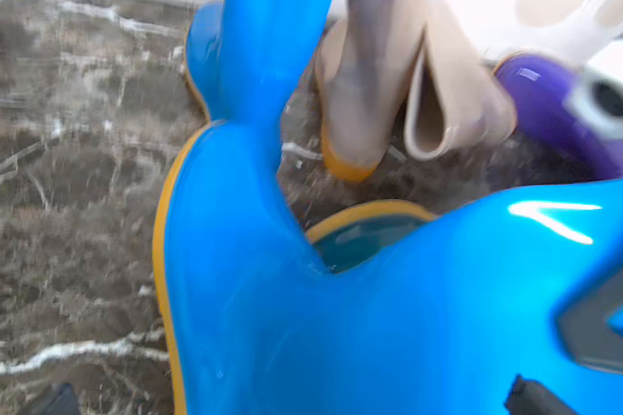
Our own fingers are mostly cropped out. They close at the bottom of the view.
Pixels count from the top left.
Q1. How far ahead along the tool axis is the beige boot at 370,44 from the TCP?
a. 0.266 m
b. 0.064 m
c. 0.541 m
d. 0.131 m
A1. a.

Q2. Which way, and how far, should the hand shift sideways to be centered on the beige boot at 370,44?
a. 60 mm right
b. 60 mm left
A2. a.

